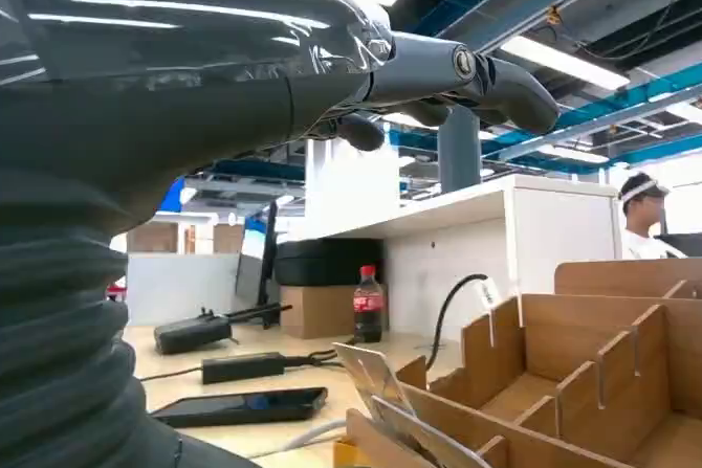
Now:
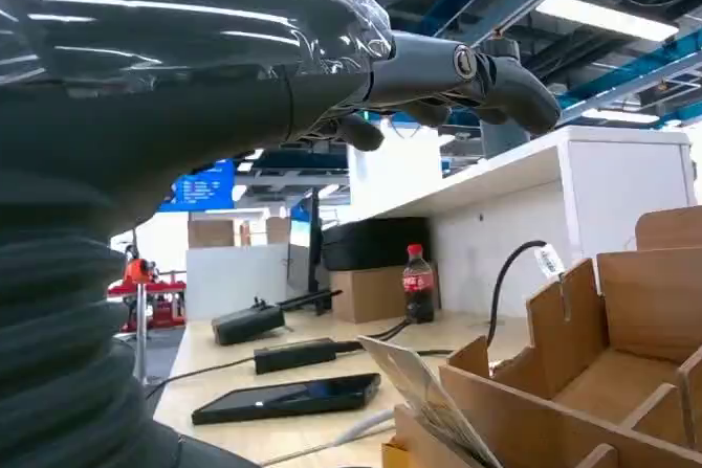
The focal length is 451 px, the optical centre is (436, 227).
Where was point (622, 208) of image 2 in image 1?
[556, 250]
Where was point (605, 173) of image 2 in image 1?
[543, 218]
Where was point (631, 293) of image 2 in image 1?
[544, 328]
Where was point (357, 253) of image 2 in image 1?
[311, 270]
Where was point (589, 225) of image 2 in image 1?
[527, 263]
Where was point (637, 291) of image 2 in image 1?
[549, 327]
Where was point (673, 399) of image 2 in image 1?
[551, 406]
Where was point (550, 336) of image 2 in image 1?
[478, 359]
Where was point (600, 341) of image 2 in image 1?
[519, 366]
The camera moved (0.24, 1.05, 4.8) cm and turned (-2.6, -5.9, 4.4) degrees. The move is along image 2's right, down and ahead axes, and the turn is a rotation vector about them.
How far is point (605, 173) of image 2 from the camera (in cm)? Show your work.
In image 1: (543, 218)
Lens distortion: small
Corrected for the turn = (543, 218) rotated by (2.6, 5.9, -4.4) degrees = (592, 187)
Shift in y = 187 - 173 = 14 px
Pixels from centre = 187 - 227 = -40 px
Depth = (focal length * move down - pixels from centre * move ahead) / shift = (451 * 1.05 - (-40) * 4.8) / 14 = (473.55 - (-192)) / 14 = 665.55 / 14 = 47.5 cm
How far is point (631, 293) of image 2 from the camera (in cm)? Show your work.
In image 1: (544, 328)
Lens distortion: small
Corrected for the turn = (544, 328) rotated by (2.6, 5.9, -4.4) degrees = (600, 299)
Shift in x = 600 - 631 = -31 px
Pixels from centre = 600 - 436 = 164 px
Depth = (focal length * move right - pixels from centre * move ahead) / shift = (451 * 0.24 - 164 * 4.8) / (-31) = (108.24 - 787.2) / (-31) = -678.96 / (-31) = 21.9 cm
